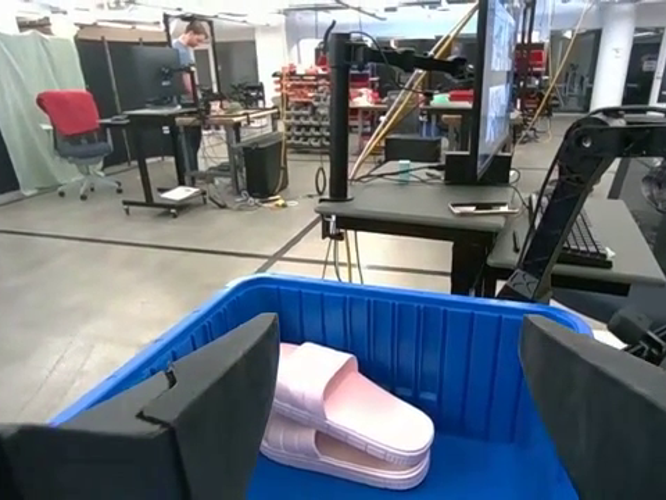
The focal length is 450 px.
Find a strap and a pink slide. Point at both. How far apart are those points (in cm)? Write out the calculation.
Strap: pixel (315, 363), depth ≈ 56.7 cm
Pink slide: pixel (326, 397), depth ≈ 54.7 cm
Offset across the image ≈ 4.1 cm
Depth offset = 56.7 - 54.7 = 2.0 cm
Distance = sqrt(offset across the image^2 + depth offset^2) = sqrt(4.1^2 + 2.0^2) = 4.6 cm
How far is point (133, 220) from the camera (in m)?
4.176
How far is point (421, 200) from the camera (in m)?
1.124
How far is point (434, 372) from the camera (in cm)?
58.3
